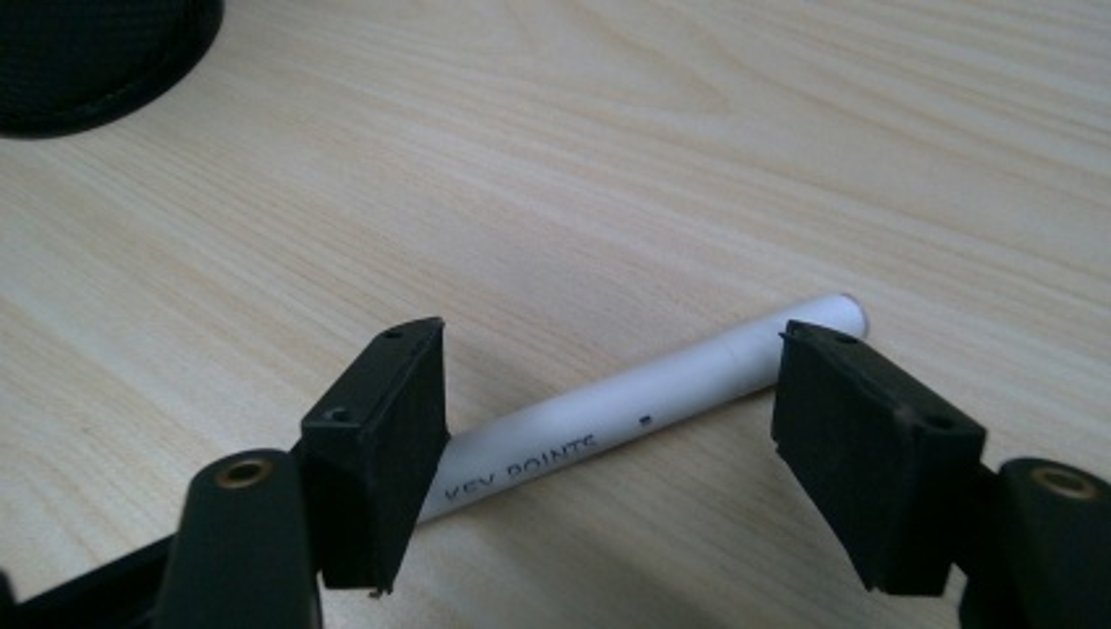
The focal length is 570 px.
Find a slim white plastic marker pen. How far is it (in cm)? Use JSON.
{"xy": [622, 407], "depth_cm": 10.4}
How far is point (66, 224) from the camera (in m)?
0.14
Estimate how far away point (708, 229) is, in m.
0.13
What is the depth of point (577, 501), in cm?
10.8
